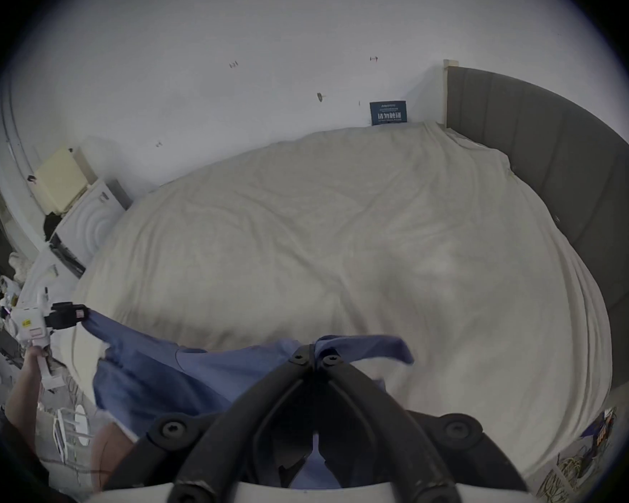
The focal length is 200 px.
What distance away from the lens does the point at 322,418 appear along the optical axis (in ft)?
0.258

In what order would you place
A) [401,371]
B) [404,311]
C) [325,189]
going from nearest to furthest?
[401,371]
[404,311]
[325,189]

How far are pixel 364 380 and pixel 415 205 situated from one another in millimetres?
392

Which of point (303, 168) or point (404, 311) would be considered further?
point (303, 168)

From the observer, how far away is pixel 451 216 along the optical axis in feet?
1.108

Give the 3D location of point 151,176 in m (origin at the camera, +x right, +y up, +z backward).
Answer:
(-1.116, 0.528, -1.050)

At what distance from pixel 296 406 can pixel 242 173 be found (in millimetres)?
787

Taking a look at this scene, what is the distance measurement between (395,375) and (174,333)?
0.400 metres

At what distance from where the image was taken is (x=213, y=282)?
384mm

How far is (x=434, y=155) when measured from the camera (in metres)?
0.495

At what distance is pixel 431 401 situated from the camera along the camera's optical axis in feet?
0.588

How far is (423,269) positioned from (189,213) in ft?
2.306

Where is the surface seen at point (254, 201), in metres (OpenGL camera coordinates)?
(-0.164, 0.137, -0.537)

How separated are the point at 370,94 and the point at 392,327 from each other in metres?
0.968

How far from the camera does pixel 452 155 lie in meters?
0.470

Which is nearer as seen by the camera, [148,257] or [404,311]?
[404,311]

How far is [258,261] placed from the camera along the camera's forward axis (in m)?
0.389

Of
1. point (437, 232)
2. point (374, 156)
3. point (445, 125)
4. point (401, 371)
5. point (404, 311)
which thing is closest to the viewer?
point (401, 371)

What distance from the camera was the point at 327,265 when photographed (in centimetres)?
34.1

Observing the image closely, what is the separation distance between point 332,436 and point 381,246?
0.306 meters

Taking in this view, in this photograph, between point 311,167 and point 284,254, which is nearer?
point 284,254

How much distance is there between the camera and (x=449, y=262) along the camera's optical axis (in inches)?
11.19

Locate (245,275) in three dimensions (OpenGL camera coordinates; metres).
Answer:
(-0.133, -0.045, -0.376)
